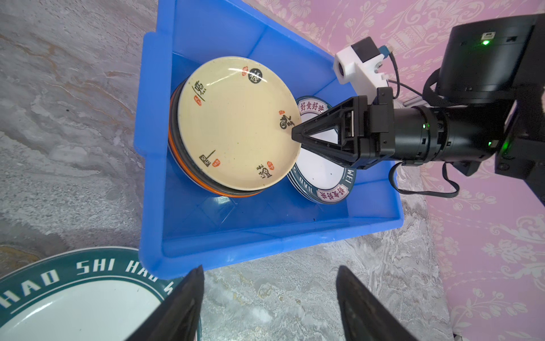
In the frame, are the jaws right or left of the binned plate at x=239, y=115? Right.
Hey, the gripper's getting a bit close to the lettered plate at x=86, y=294 — which way should it scoot sideways to back off? Right.
Taking the blue plastic bin at x=199, y=228 as the fixed target, in which direction, right or left, must the lettered plate at x=86, y=294 travel within the frame? Right.
